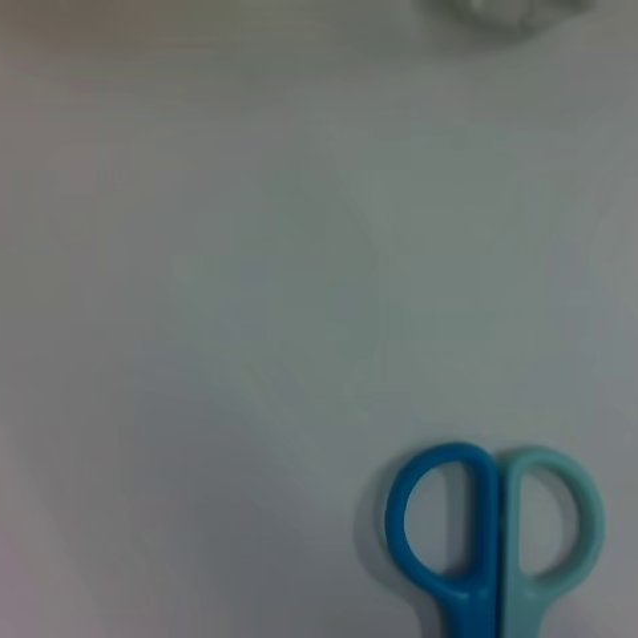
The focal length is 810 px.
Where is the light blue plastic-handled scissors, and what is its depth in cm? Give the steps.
Location: (492, 601)
Edges: (387, 540), (602, 540)
Size in pixels = 602 - 387 = 215 px
Actual size ≈ 5.3 cm
Distance from the camera = focal length × actual size / size in pixels = 810 × 5.3 / 215 = 20.0 cm
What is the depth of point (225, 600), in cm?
18.7
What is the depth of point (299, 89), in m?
0.20
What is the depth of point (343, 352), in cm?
19.7
